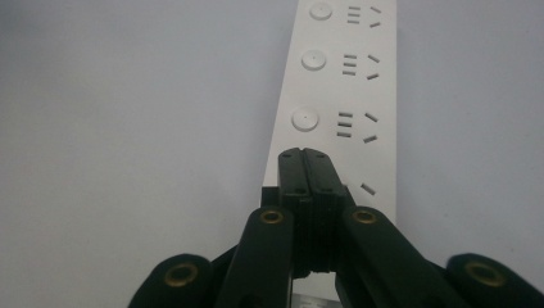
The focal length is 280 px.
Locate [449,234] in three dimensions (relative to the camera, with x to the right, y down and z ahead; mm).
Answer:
(103, 47, 160)

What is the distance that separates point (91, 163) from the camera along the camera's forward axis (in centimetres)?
18.4

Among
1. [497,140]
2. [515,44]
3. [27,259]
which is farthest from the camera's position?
[515,44]

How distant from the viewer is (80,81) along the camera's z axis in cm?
21.2

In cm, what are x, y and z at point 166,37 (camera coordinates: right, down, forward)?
(-8.6, -9.5, 22.7)

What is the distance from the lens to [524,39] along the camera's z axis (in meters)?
0.217

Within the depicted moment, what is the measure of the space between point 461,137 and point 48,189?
0.272 metres

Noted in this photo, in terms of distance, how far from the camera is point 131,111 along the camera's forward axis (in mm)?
200

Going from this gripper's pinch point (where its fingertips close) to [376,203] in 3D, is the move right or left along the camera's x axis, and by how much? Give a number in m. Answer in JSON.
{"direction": "right", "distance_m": 0.043}

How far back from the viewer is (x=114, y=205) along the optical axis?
17.2 cm

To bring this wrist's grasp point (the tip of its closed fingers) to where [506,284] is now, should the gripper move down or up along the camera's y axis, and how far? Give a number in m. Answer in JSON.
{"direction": "down", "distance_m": 0.017}

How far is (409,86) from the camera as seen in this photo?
7.94 inches

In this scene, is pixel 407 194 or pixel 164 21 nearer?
pixel 407 194

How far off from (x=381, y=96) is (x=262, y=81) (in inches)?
3.41

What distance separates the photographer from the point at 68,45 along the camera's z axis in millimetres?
227

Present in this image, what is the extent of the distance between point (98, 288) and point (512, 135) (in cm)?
27.3

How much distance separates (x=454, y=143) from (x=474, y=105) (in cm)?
3.5

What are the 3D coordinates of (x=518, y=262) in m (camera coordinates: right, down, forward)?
(0.137, 0.060, 0.154)

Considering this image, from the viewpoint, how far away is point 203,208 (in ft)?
0.559

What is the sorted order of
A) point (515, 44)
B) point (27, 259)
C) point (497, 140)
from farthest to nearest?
1. point (515, 44)
2. point (497, 140)
3. point (27, 259)

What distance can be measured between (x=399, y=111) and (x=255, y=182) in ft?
0.365

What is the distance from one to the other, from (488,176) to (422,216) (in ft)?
0.171

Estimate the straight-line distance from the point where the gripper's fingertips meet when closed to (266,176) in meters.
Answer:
0.027

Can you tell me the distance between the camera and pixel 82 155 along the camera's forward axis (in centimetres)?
18.7

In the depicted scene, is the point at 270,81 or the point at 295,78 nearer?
the point at 295,78

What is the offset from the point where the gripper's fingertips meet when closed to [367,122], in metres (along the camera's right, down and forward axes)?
(0.044, -0.024, 0.042)

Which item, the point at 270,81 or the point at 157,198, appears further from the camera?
the point at 270,81
